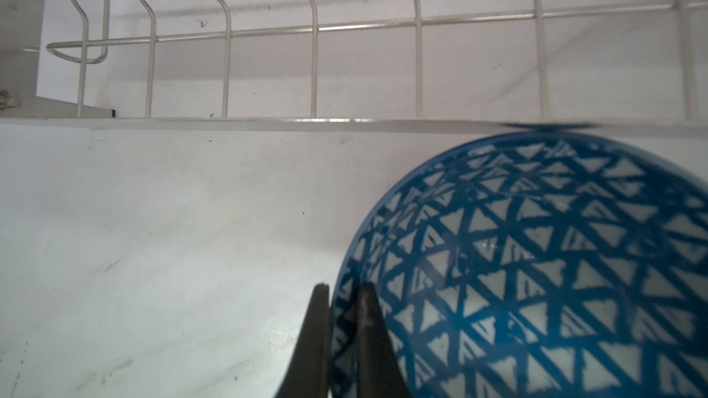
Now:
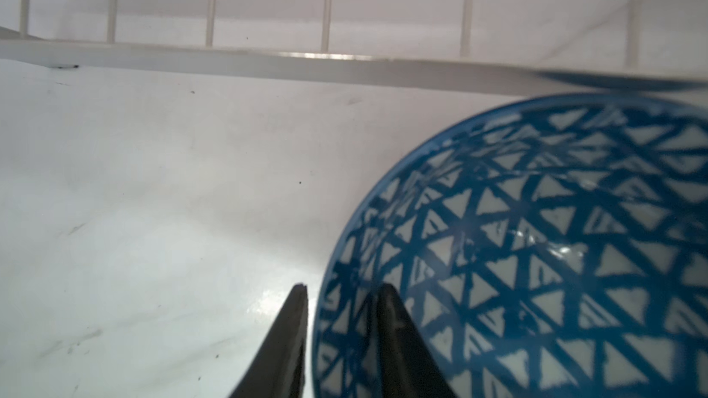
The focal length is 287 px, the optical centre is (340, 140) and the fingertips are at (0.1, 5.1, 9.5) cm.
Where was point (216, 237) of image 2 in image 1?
[232, 266]
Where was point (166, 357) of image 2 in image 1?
[190, 382]
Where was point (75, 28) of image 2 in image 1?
[111, 92]
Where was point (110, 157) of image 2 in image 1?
[140, 202]
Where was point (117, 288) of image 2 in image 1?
[145, 319]
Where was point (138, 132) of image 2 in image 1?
[164, 179]
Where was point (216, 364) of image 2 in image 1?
[235, 386]
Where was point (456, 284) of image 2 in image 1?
[451, 294]
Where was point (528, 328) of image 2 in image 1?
[516, 337]
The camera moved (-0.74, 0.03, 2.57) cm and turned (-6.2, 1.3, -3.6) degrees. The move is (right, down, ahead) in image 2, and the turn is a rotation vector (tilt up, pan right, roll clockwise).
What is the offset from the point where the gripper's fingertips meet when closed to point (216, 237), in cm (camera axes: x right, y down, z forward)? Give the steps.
Same point in image 1: (232, 266)
Lens distortion: small, but non-square pixels can throw off triangulation
Estimated depth ≈ 13.8 cm
Right of the camera ≈ -6.0 cm
Down from the camera ≈ 4.4 cm
Offset = (right, down, depth) - fingertips = (-6.0, 4.4, 13.8) - (0.1, 5.1, 9.5) = (-6.1, -0.7, 4.3) cm
If I closed now, would that point be between the fingertips? no
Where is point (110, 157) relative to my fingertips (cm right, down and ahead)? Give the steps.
Same point in image 1: (140, 202)
Lens distortion: small
Without the rotation = (140, 202) rotated by (6.2, -1.3, 3.6) degrees = (131, 158)
Shift in x = 131 - 110 = 21 px
Pixels from centre = 131 - 340 = -209 px
Depth = (focal length * move right - pixels from centre * move ahead) / shift = (287 * (-0.74) - (-209) * 2.57) / 21 = (-212.38 - (-537.13)) / 21 = 324.75 / 21 = 15.5 cm
Right of the camera = (x - centre x) * depth / focal length = (110 - 340) * 15.5 / 287 = -12.4 cm
Down from the camera = (y - centre y) * depth / focal length = (157 - 140) * 15.5 / 287 = 0.9 cm
Offset = (right, down, depth) - fingertips = (-12.4, 0.9, 15.5) - (0.1, 5.1, 9.5) = (-12.5, -4.2, 6.0) cm
If I closed now, would that point be between the fingertips? no
